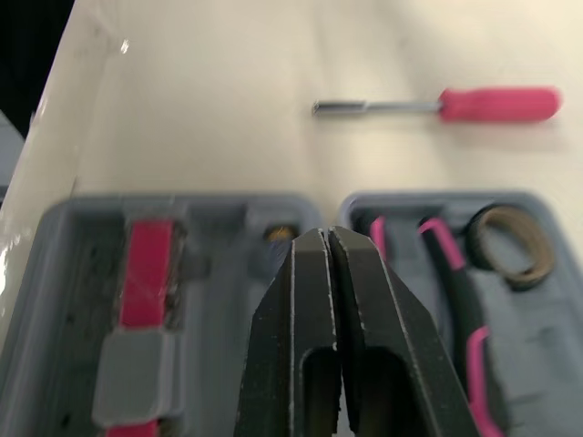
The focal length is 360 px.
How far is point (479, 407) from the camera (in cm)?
13.3
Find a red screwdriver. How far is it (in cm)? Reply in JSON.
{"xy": [513, 104], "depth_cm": 22.9}
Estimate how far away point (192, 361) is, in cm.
13.9
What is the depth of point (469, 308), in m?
0.153
